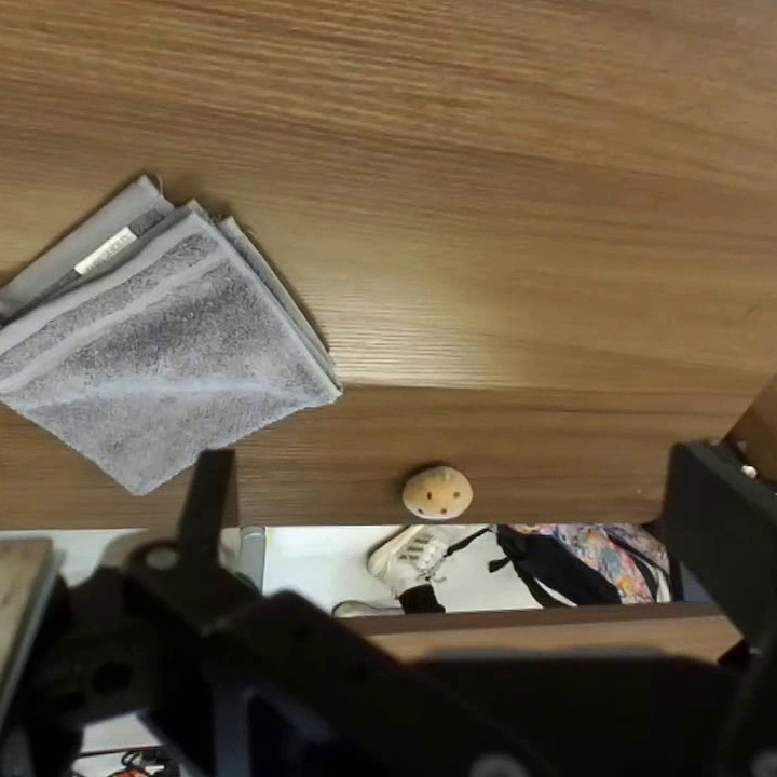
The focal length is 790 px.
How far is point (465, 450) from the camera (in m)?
0.600
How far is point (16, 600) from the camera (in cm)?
10.1
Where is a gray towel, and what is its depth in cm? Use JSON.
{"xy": [151, 352], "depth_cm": 45.4}
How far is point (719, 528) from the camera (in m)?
0.142
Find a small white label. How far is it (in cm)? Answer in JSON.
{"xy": [122, 239], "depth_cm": 41.8}
